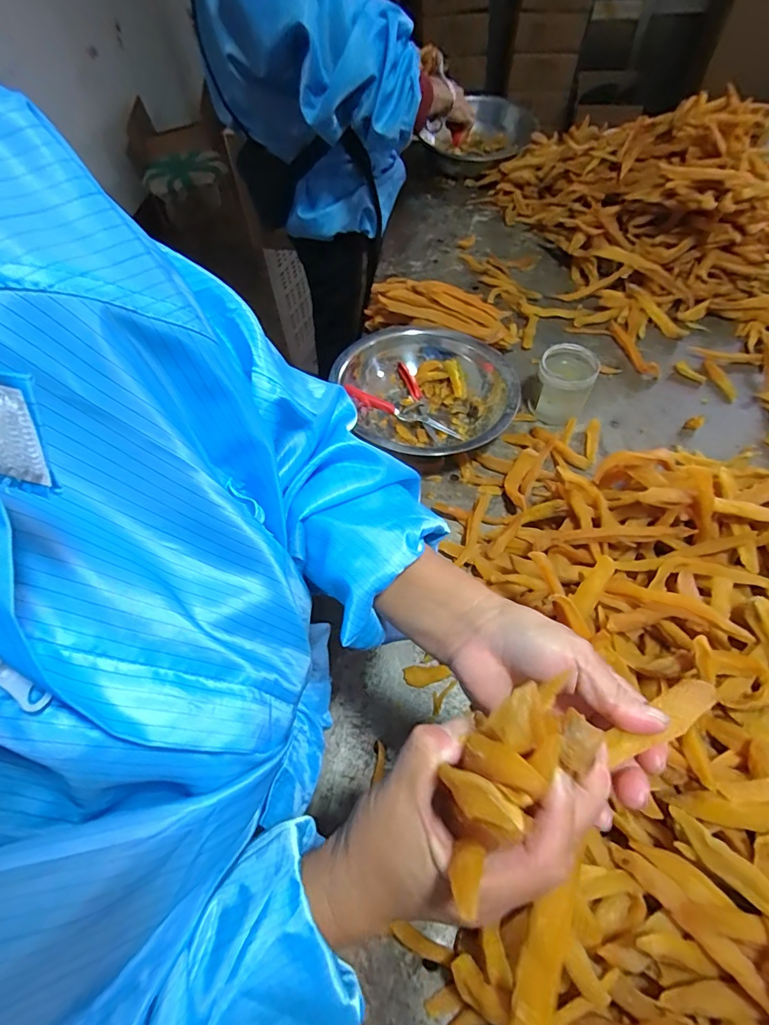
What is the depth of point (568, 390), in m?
0.68
